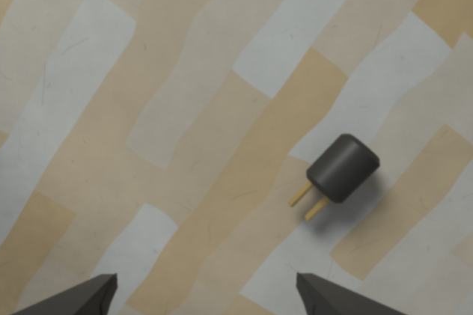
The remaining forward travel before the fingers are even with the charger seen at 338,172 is 1.5 in.
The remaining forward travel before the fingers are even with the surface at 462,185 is 2.4 in.
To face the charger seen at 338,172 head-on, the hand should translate 2.6 in to the right and 1.5 in up.
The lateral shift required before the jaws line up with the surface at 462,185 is 5.7 in to the right.
